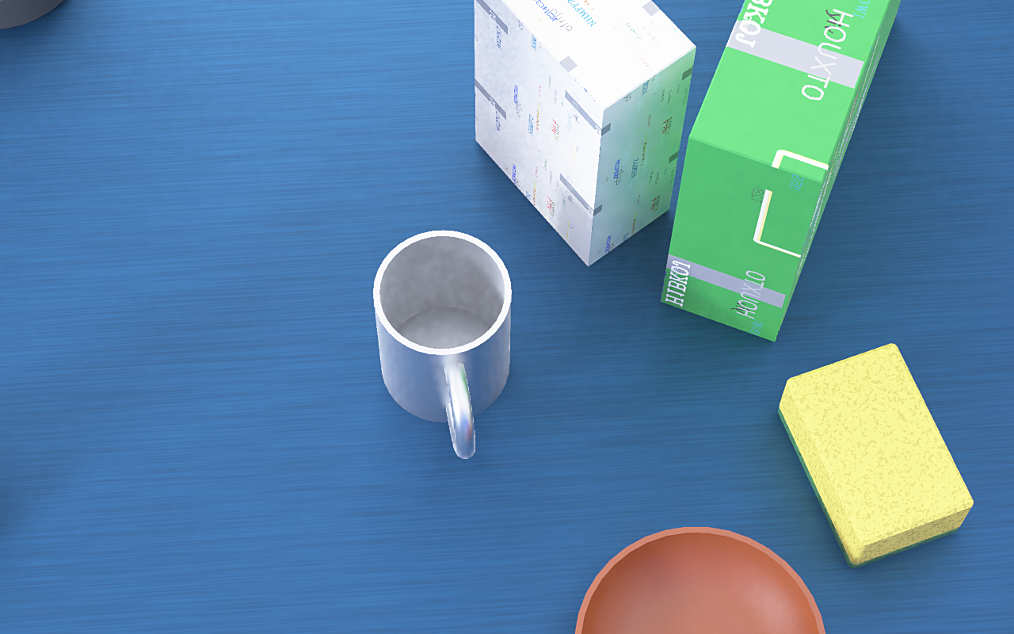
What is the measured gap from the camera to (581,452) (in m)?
1.08

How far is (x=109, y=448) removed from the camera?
1084 mm

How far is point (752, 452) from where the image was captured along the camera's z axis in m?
1.09

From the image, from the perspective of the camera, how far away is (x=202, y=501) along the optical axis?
1072 millimetres

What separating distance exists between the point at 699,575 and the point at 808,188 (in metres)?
0.21

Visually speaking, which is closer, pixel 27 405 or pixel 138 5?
pixel 27 405

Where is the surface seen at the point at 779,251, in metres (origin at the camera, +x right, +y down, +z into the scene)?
(0.132, -0.032, 1.025)

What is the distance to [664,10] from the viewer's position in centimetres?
119.9

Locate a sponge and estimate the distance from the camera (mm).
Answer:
(874, 456), 1043 mm

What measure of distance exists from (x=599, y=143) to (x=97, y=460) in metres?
0.31

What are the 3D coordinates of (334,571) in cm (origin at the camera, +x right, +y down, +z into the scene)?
(-8.6, 12.7, 105.7)

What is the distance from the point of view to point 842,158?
1.15m

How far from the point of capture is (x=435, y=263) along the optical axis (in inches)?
42.04

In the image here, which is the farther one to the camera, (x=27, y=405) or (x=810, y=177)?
(x=27, y=405)

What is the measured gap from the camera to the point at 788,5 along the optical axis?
994 mm

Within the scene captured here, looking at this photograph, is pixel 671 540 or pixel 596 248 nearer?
pixel 671 540

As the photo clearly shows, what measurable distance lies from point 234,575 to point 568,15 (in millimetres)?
322

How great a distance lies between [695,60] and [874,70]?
0.10 m
